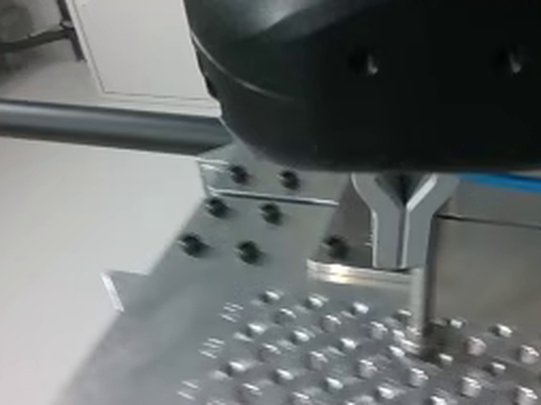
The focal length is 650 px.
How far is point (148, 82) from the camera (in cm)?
180.6
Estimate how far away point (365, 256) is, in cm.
29.7
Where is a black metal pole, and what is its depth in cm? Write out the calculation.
Pixel: (90, 126)
Edge pixels: (59, 142), (62, 104)
Size in the image = sqrt((62 - 59)^2 + (142 - 104)^2) = 38 px
True size ≈ 2.9 cm
Depth = focal length * true size / size in the image = 650 * 2.9 / 38 = 49.6 cm
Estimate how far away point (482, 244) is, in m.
0.307
